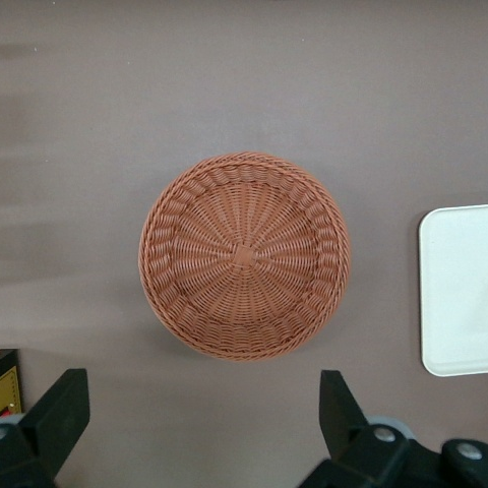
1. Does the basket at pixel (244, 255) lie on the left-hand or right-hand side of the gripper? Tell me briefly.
Right!
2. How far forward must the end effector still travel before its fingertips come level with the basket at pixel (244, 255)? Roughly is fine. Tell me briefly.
43 cm along the approach axis.
